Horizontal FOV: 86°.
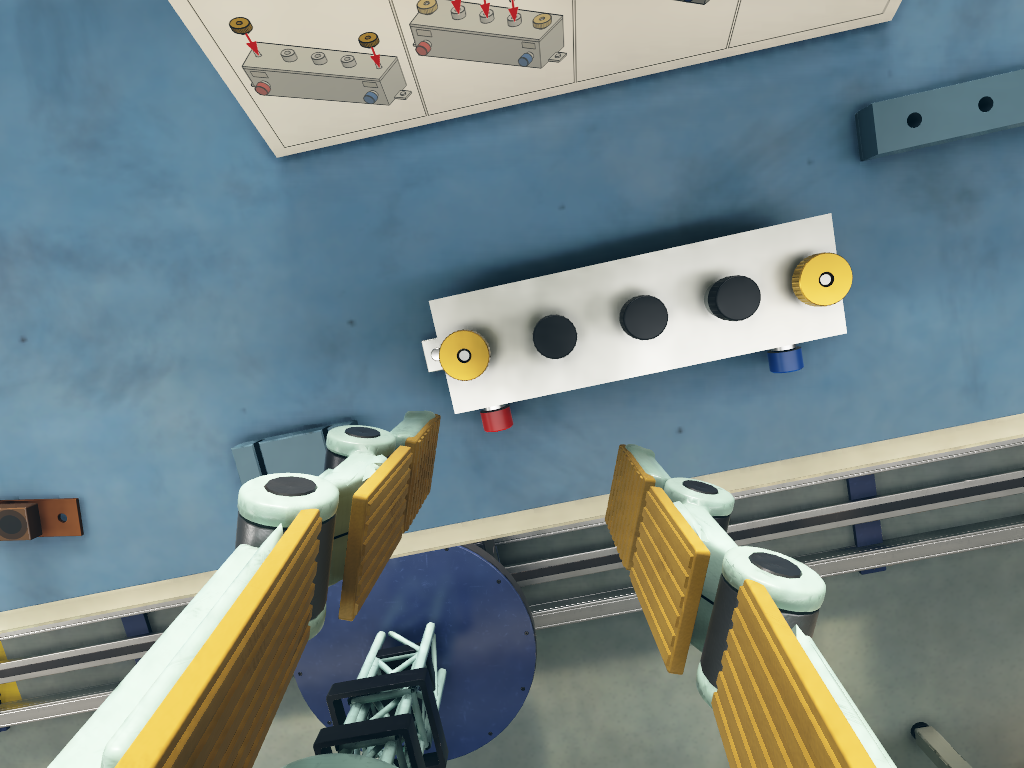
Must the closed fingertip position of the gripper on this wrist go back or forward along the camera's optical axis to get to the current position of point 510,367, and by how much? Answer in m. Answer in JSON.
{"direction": "forward", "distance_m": 0.146}

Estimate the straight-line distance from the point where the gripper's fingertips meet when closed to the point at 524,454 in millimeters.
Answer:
219

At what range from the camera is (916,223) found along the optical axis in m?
0.385

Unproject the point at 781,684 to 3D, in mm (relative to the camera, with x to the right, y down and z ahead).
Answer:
(44, 49, 90)

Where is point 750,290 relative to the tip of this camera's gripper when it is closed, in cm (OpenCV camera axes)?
(12.8, -8.9, 11.0)

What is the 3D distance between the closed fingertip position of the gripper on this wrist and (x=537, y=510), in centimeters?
23.5

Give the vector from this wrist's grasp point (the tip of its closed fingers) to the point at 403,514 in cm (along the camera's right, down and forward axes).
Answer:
(-3.9, 0.6, -1.6)

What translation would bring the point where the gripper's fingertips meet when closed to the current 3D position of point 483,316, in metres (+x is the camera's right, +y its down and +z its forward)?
(-0.021, -0.078, 0.142)

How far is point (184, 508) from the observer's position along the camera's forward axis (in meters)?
0.428

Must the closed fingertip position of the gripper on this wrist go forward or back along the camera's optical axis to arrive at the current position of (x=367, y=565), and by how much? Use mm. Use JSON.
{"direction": "back", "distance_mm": 62}

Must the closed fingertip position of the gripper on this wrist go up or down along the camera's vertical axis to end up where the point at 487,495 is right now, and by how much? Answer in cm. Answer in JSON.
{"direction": "down", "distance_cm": 4.8}

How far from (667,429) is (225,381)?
1.085 ft

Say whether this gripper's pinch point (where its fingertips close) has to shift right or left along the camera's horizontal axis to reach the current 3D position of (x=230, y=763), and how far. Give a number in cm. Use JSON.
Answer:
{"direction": "left", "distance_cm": 4.3}

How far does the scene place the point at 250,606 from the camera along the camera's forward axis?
81mm

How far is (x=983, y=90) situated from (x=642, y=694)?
1.405 m

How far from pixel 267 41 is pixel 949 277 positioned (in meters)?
0.467

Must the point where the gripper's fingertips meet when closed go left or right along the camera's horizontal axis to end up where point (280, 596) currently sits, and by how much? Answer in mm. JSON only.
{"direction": "left", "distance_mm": 42}

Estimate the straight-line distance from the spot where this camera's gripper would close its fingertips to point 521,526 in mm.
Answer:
240

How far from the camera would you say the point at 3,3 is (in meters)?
0.379

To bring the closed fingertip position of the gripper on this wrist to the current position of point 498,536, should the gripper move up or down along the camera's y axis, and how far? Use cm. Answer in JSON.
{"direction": "down", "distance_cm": 8.1}
